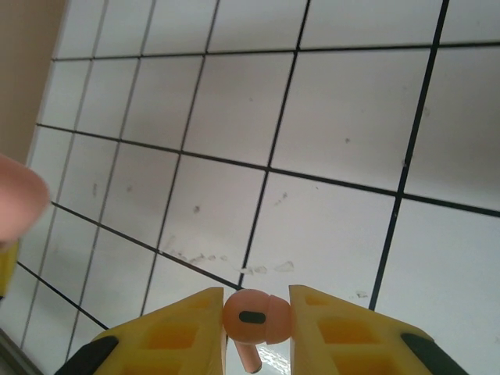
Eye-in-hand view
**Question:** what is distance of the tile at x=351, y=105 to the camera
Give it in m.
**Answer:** Roughly 0.224 meters.

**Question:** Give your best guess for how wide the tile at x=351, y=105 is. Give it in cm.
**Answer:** Roughly 9.4 centimeters.

